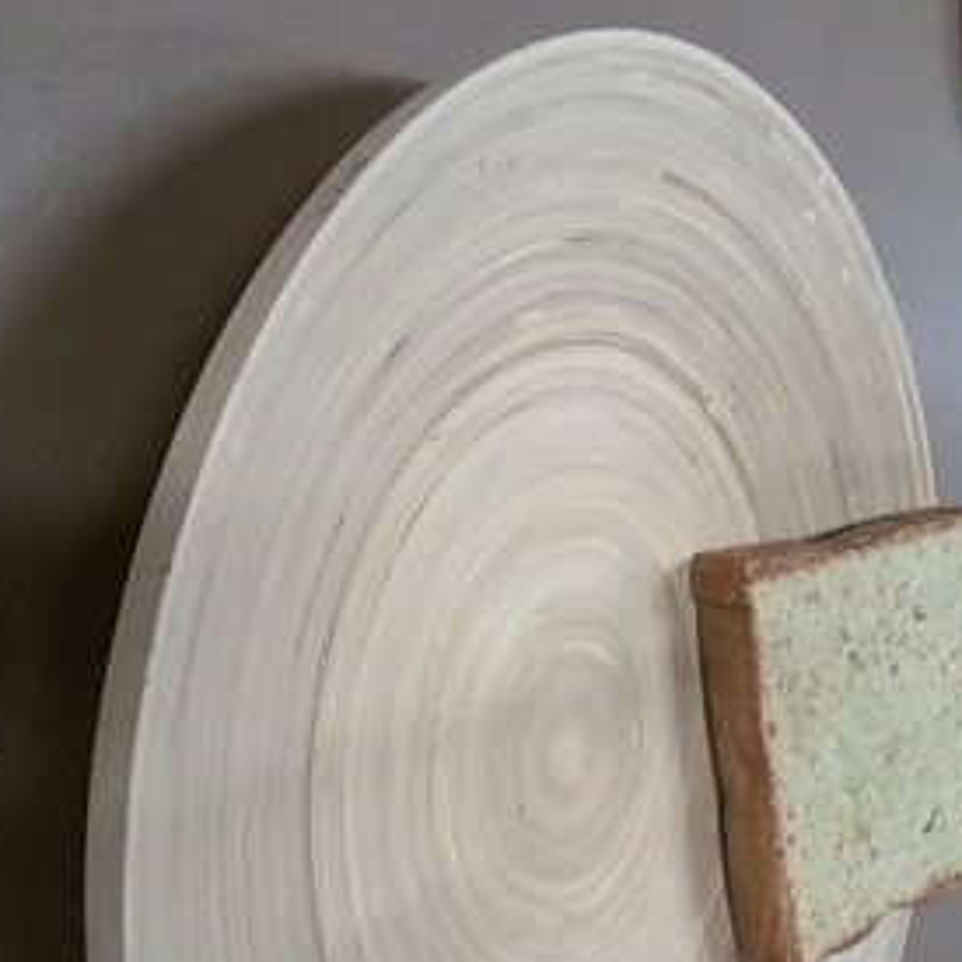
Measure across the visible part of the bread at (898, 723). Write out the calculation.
Real span ≈ 10.8 cm
Edge pixels: (875, 524), (920, 899)
Apparent span = sqrt((920 - 875)^2 + (899 - 524)^2) = 378 px
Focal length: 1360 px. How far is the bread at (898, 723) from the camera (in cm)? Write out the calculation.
Depth = focal length * real span / apparent span = 1360 * 10.8 / 378 = 38.9 cm
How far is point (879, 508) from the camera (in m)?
0.393
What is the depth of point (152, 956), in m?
0.188
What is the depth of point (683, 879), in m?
0.357
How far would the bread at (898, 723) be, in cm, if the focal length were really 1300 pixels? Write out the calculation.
Depth = focal length * real span / apparent span = 1300 * 10.8 / 378 = 37.1 cm
